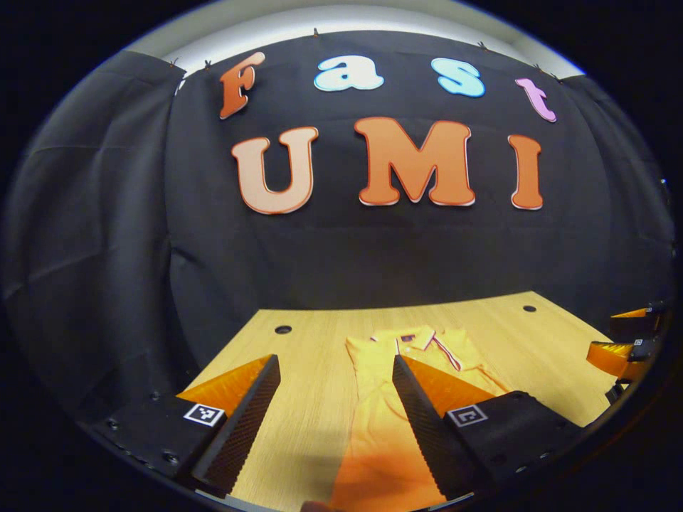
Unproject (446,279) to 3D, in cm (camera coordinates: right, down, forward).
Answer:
(37.7, 9.5, 75.2)

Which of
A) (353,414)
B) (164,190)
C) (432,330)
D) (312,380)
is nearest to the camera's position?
(353,414)

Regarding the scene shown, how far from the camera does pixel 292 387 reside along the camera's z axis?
414 mm

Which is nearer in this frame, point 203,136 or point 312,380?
point 312,380

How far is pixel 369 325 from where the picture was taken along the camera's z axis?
2.256 ft

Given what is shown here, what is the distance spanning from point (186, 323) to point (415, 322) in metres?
0.861

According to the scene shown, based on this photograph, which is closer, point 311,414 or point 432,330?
point 311,414

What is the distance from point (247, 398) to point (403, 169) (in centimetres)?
71.6

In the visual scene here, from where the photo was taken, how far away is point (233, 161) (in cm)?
66.3

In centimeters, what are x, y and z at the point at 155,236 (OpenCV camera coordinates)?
(-69.0, -8.9, 63.6)

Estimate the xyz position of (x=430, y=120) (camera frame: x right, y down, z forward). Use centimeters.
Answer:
(29.3, -50.4, 57.8)

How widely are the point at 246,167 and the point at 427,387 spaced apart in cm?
79.9

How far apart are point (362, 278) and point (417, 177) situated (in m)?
0.420

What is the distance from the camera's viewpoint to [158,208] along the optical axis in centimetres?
65.2

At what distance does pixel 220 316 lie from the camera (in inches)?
30.48

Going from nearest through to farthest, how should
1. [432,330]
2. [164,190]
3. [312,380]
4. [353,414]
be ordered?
[353,414], [312,380], [432,330], [164,190]

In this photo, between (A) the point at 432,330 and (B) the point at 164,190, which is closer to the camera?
(A) the point at 432,330

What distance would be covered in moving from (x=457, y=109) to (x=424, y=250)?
0.592 meters

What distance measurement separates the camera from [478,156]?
596 mm

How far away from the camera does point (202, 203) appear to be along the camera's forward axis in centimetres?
70.5

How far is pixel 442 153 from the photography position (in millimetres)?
609

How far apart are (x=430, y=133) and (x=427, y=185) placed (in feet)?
0.675

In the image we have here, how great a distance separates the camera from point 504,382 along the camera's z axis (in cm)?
32.6
